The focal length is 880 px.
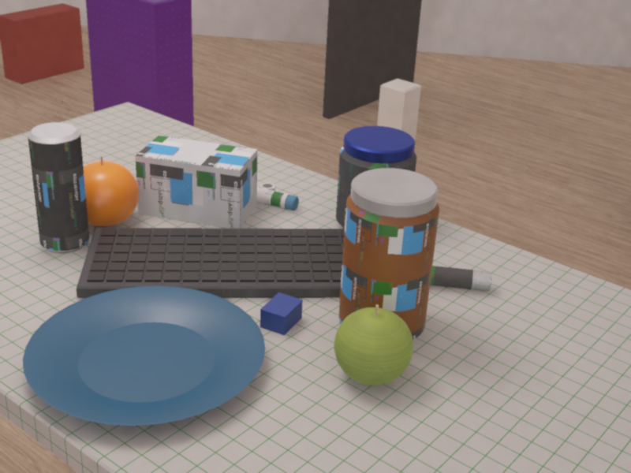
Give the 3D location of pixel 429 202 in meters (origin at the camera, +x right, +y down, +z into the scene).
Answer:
(0.100, -0.029, 0.773)

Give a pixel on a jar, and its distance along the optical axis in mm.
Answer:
(390, 245), 775 mm

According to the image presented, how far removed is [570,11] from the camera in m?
4.257

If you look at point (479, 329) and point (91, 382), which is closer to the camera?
point (91, 382)

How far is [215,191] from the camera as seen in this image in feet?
3.313

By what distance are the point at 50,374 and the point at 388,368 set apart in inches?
11.34

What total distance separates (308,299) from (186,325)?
0.432ft

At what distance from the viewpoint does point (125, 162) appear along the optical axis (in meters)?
1.185

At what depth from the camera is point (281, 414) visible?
73.9 cm

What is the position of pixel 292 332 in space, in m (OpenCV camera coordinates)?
(-0.022, 0.092, 0.847)

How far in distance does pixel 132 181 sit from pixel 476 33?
11.886 feet

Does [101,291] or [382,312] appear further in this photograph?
[101,291]

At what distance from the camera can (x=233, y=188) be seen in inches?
39.46

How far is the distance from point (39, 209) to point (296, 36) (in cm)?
366.6

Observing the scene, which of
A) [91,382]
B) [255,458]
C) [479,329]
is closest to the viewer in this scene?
[255,458]

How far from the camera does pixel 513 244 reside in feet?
8.680

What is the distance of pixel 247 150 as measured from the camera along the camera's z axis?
3.421 ft

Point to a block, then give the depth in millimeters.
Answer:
(281, 314), 836 millimeters

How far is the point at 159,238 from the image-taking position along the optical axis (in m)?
0.965
